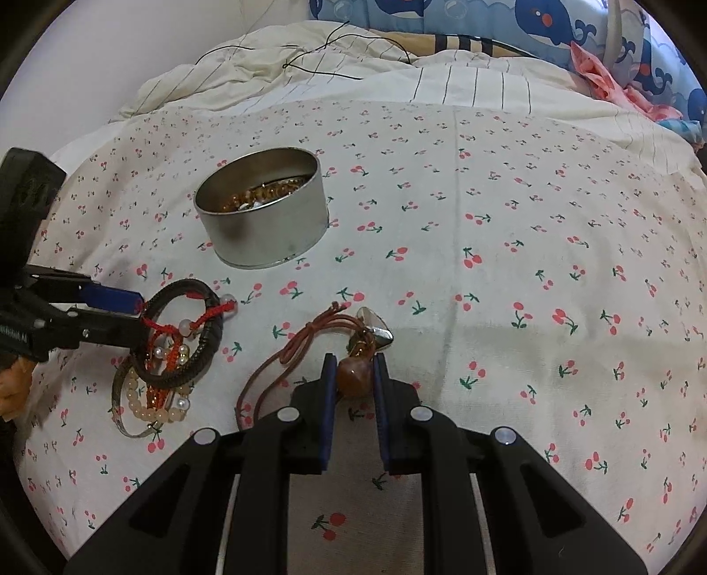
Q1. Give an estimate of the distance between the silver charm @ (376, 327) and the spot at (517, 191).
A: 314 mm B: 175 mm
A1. B

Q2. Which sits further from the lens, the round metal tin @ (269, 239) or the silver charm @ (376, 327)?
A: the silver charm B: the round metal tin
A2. B

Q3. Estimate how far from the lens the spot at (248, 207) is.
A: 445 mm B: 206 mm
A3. B

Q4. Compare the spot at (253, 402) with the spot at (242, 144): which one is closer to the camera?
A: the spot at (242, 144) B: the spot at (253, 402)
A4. B

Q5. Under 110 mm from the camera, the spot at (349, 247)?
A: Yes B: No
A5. B

